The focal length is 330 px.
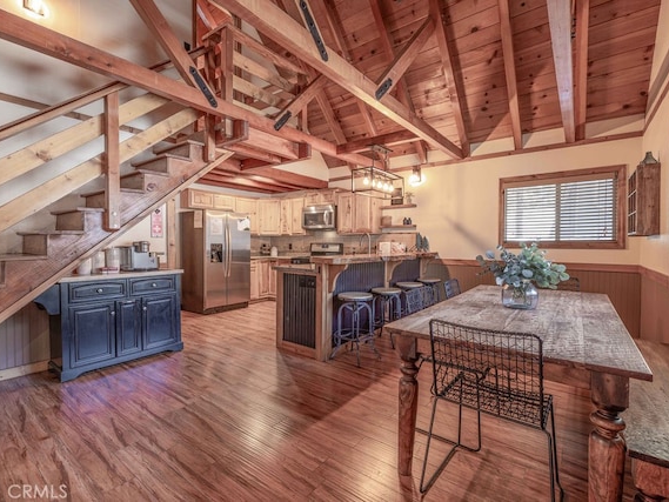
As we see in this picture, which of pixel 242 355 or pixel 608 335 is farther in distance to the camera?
pixel 242 355

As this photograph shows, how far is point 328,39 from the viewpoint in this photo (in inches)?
188

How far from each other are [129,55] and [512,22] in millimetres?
4685

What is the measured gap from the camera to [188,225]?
230 inches

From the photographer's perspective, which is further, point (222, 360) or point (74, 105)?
point (222, 360)

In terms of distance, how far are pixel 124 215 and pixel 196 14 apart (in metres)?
3.15

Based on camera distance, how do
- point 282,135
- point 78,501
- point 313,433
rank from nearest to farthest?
point 78,501
point 313,433
point 282,135

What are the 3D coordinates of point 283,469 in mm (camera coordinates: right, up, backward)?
(-296, -1263, -1896)

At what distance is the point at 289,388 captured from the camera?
9.57ft

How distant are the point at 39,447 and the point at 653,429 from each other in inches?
131

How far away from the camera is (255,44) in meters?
3.75

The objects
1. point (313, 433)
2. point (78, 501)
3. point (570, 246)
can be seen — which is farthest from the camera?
point (570, 246)

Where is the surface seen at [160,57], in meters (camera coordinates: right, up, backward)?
(-2.36, 2.62, -4.38)

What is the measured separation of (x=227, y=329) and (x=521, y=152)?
16.8ft

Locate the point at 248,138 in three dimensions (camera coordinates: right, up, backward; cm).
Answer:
(-91, 119, -345)

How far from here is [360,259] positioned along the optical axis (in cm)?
367

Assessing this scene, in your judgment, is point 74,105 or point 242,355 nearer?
point 74,105

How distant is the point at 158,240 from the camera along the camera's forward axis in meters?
5.13

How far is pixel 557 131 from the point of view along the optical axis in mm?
4809

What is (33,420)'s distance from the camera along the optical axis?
233 cm

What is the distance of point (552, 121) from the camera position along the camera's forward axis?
478 centimetres

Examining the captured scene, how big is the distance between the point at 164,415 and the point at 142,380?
2.68ft

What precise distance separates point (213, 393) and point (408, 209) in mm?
4564
